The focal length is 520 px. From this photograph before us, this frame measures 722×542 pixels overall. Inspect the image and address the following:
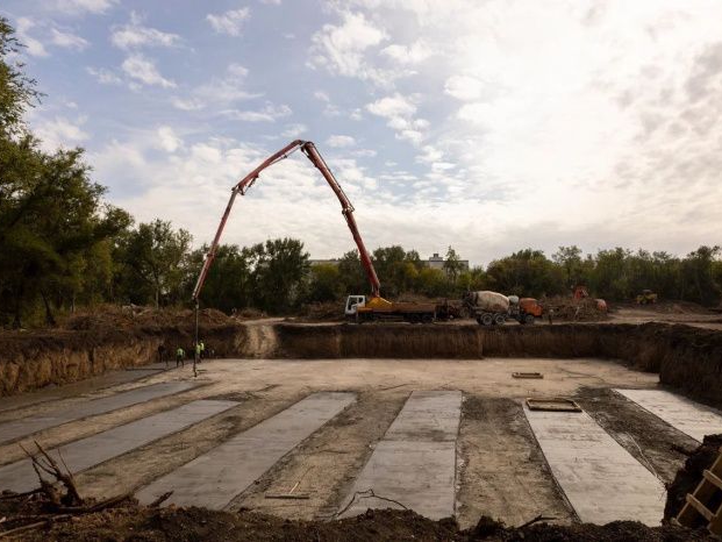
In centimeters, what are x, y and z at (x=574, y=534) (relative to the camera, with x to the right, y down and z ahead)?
(222, 273, 534)

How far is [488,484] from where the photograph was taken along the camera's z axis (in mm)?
9734

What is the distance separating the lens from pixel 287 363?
28.8m

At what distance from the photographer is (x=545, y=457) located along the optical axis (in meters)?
11.2

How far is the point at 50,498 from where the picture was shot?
269 inches

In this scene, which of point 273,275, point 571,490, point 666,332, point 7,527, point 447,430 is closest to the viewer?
point 7,527

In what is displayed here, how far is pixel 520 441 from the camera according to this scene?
1257 cm

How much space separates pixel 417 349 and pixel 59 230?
75.3 ft

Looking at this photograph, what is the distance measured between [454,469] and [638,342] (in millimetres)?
19657

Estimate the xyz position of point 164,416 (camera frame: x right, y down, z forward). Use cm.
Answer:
(-600, 446, 1604)

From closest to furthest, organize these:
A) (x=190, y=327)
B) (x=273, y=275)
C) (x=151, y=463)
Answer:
(x=151, y=463) < (x=190, y=327) < (x=273, y=275)

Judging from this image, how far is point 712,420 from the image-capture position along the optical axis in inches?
567

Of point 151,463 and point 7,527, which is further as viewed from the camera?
point 151,463

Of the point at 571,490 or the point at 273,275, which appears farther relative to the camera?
the point at 273,275

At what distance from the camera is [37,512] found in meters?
6.81

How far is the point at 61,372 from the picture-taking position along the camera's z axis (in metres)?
23.4

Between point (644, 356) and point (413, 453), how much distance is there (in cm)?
1744

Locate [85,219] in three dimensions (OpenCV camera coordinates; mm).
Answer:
(-17185, -3221, 32854)

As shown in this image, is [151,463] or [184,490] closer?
[184,490]

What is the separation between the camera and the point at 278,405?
57.7 feet

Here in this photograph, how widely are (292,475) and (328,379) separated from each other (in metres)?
12.2

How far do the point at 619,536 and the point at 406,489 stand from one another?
15.9 feet

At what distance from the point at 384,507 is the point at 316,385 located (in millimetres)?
12858
